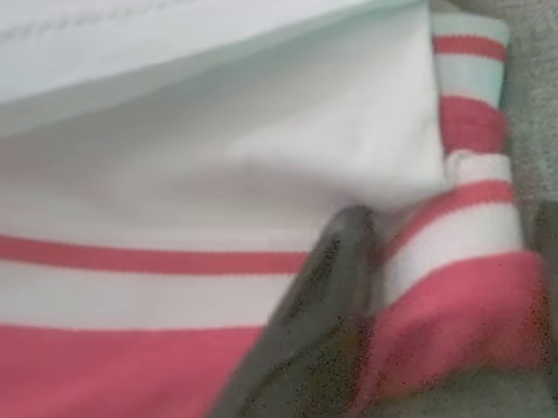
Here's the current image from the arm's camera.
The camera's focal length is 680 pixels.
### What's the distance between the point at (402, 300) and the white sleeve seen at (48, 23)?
7.4 cm.

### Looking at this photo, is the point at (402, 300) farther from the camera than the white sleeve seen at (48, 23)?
No.

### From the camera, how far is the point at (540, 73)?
10.5 cm.

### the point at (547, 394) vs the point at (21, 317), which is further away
The point at (21, 317).

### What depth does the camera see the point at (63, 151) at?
12.1 cm.

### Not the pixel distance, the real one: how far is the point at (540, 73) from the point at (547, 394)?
5.2 cm.

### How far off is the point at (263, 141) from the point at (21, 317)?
4.8 cm.

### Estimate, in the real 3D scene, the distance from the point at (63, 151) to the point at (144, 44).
2.3 cm.

